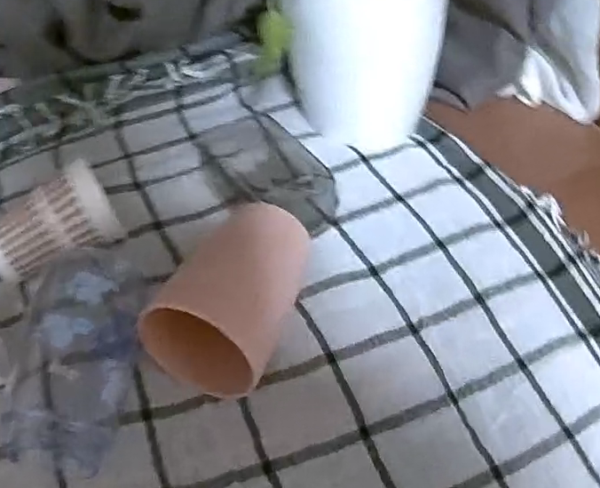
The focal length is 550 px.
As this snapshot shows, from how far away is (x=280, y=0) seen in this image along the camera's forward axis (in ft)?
1.307

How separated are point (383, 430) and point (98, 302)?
17.6 cm

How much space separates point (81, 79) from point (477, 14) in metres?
0.398

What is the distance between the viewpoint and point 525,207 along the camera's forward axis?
16.58 inches

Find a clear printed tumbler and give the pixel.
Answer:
[72, 357]

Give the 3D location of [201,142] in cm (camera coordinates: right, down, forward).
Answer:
(-8.6, -9.3, 48.6)

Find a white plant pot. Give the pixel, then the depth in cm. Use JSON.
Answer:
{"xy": [365, 55], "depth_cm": 40.4}

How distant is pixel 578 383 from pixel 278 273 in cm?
21.0

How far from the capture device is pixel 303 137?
48.9 centimetres

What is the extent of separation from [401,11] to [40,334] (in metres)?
0.327

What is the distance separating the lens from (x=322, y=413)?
0.306 metres

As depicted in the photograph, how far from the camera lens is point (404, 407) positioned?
0.309 metres

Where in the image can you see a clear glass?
[267, 171]

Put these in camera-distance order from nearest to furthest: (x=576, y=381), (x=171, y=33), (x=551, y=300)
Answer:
1. (x=576, y=381)
2. (x=551, y=300)
3. (x=171, y=33)

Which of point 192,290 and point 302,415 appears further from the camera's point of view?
point 302,415

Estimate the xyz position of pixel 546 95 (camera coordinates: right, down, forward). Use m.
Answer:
(0.281, -0.172, 0.554)

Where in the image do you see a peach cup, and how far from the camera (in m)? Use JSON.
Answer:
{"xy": [223, 295], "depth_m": 0.280}

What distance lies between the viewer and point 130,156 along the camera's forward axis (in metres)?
0.475

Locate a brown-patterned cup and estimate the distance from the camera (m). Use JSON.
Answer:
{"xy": [54, 220], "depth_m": 0.347}

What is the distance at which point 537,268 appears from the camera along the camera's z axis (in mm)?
386

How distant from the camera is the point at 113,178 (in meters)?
0.452
